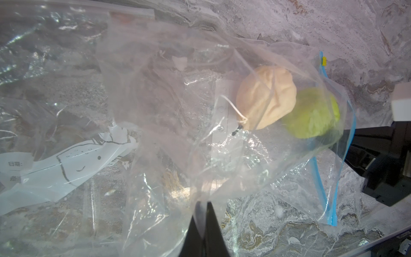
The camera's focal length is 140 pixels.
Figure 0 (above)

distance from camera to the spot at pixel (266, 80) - 20.0cm
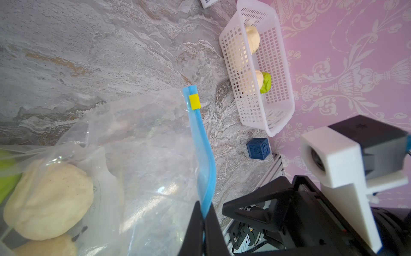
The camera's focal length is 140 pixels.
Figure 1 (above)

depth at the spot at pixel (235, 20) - 36.1cm
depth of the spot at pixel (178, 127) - 33.9cm
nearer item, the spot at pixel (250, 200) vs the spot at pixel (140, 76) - the spot at pixel (250, 200)
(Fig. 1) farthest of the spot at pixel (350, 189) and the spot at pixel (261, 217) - the spot at pixel (261, 217)
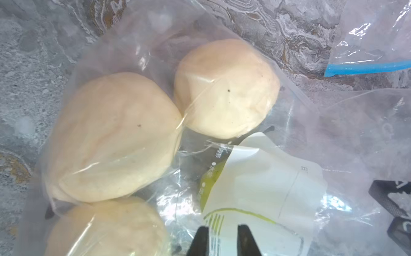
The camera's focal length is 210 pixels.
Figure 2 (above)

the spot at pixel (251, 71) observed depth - 14.9cm
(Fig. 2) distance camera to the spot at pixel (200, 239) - 8.6cm
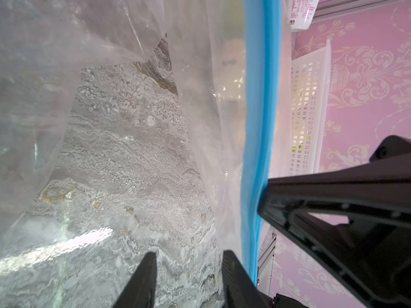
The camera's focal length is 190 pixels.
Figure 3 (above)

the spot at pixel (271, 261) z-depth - 71.1cm
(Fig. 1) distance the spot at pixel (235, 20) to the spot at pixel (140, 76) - 26.8cm
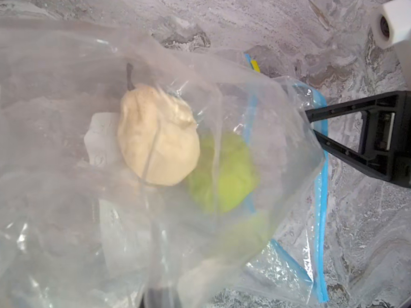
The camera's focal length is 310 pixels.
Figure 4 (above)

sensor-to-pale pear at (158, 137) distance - 21.0cm
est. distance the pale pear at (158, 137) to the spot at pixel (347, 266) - 35.1cm
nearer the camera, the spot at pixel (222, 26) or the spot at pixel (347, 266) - the spot at pixel (222, 26)
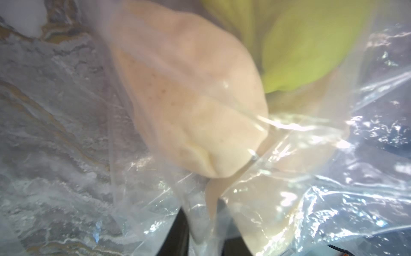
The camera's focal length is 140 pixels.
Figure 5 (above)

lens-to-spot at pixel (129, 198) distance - 12.2cm
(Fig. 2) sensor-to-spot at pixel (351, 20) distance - 24.0cm
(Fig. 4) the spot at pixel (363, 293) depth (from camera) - 46.5cm
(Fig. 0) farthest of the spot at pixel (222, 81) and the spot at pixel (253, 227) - the spot at pixel (253, 227)
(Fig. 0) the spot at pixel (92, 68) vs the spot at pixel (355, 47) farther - the spot at pixel (355, 47)
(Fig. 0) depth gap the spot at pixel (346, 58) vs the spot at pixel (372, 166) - 6.6cm
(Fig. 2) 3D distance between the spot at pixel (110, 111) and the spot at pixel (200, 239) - 8.6cm
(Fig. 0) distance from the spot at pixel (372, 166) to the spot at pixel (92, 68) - 39.2cm
